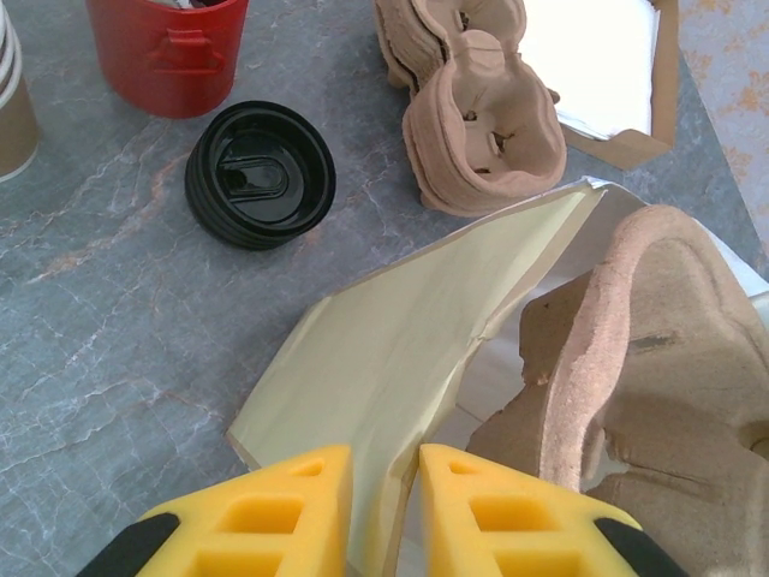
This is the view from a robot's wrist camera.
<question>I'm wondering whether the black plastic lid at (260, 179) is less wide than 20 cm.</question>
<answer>yes</answer>
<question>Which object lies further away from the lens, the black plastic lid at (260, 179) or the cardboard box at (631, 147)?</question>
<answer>the cardboard box</answer>
